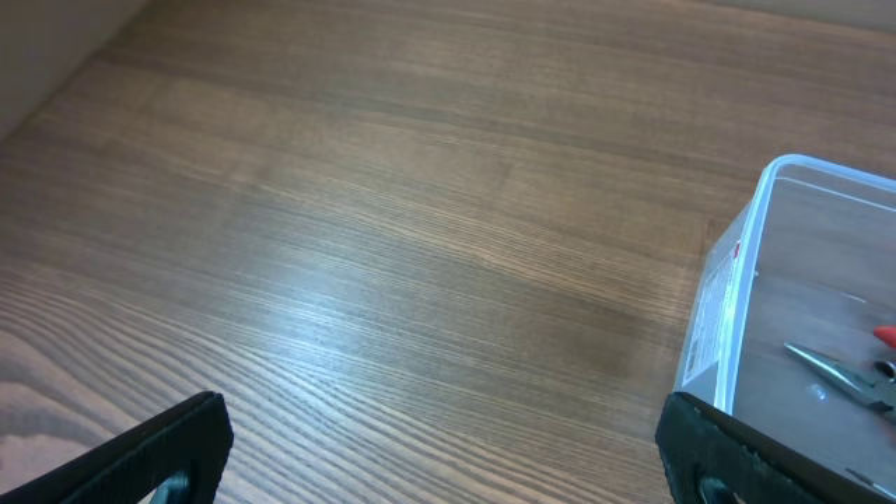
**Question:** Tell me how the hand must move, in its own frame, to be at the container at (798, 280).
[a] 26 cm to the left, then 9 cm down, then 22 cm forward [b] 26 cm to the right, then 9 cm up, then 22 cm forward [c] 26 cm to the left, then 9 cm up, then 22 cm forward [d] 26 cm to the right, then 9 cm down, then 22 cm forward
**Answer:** [d] 26 cm to the right, then 9 cm down, then 22 cm forward

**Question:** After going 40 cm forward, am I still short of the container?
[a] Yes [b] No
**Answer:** [b] No

